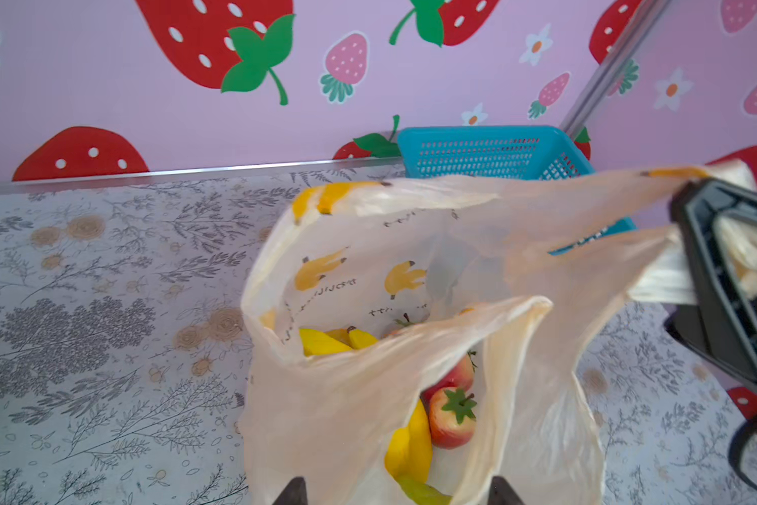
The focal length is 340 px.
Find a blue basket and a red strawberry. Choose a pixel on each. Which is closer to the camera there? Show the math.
Blue basket: at (502, 151), depth ≈ 62.8 cm
Red strawberry: at (85, 151), depth ≈ 46.7 cm
Compare the depths: 46.7 < 62.8
Closer: red strawberry
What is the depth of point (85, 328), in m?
0.386
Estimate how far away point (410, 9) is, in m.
0.481
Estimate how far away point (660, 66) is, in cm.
62.6
